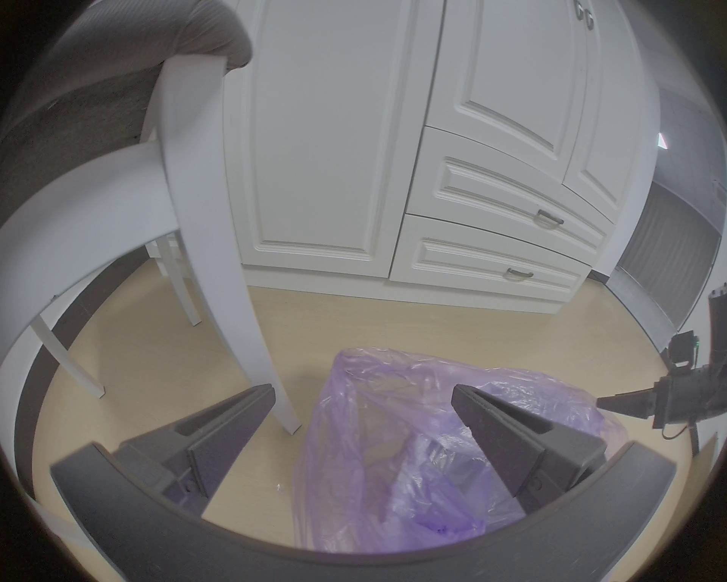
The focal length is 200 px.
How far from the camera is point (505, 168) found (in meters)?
0.323

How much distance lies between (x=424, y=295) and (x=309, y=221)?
0.378 m

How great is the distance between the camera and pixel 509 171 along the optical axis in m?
0.327

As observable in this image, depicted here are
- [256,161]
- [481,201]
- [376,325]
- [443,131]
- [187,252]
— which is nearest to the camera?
[187,252]

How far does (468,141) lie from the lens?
30.1 centimetres

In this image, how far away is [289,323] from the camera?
0.468m

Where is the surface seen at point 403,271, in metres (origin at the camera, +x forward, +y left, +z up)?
(0.504, -0.105, 0.054)

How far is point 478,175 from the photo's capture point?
0.342 m

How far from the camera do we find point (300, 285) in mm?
543

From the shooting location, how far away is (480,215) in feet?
1.309

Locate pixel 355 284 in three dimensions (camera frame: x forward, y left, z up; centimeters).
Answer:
(54.2, 2.2, 2.0)

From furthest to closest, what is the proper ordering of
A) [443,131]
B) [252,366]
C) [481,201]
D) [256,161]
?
1. [481,201]
2. [256,161]
3. [443,131]
4. [252,366]

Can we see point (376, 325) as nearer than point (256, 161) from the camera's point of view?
No

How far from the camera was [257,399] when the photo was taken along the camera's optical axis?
0.248ft

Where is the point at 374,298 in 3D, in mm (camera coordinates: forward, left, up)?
(576, -32, -19)

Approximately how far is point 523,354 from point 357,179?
64.9 centimetres

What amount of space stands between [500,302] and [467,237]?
30.8cm

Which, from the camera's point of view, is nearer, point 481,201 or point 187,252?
point 187,252

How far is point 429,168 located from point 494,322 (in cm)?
50.7

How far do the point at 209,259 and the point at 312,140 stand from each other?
0.359 metres

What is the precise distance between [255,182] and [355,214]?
0.759 feet

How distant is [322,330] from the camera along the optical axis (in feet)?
1.530
